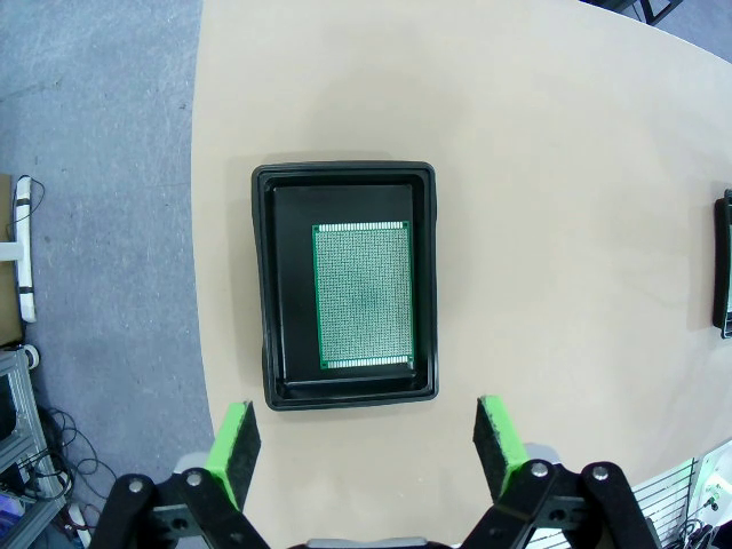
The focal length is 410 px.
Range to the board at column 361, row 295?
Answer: roughly 0.338 m
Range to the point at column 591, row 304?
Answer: roughly 0.373 m
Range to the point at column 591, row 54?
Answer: roughly 0.351 m
